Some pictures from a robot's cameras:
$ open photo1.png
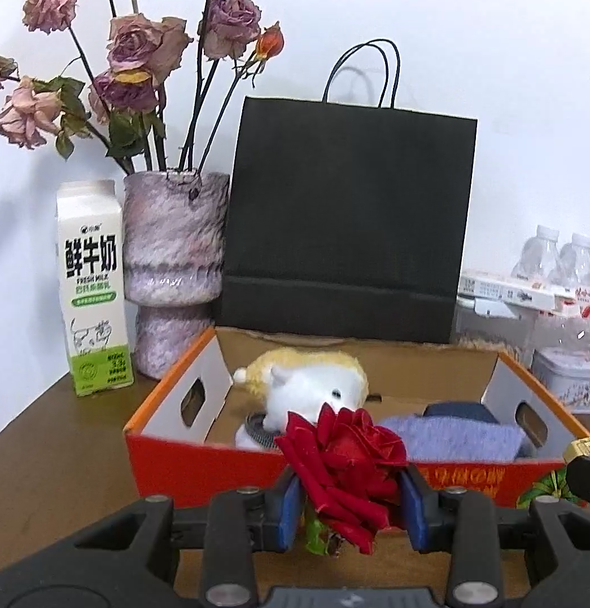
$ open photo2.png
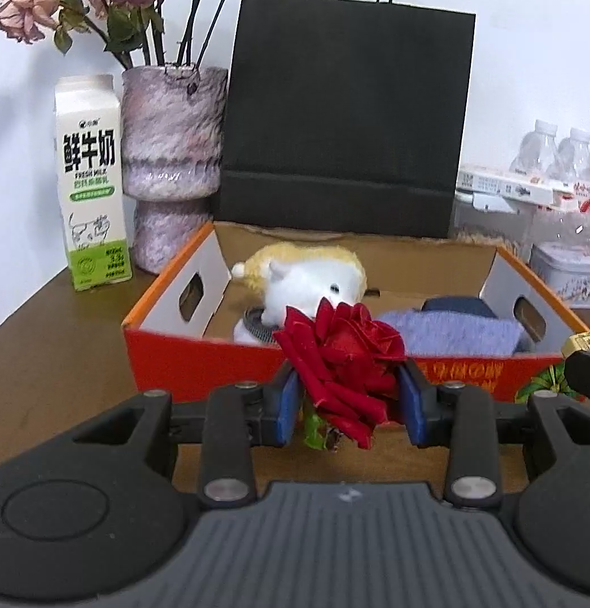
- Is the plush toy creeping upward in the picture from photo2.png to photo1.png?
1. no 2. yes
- 1. no
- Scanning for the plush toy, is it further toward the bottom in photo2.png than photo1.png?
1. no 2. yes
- 1. no
